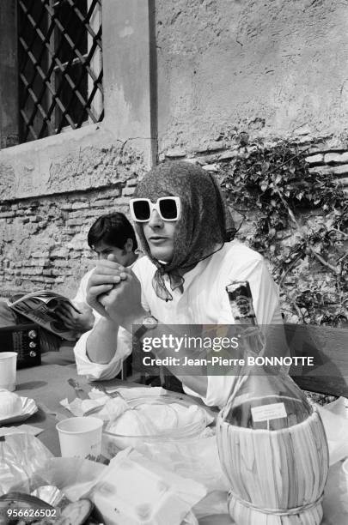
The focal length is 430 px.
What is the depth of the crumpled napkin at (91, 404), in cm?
122.5
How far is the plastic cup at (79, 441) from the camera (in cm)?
90.4
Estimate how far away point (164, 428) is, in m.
0.961
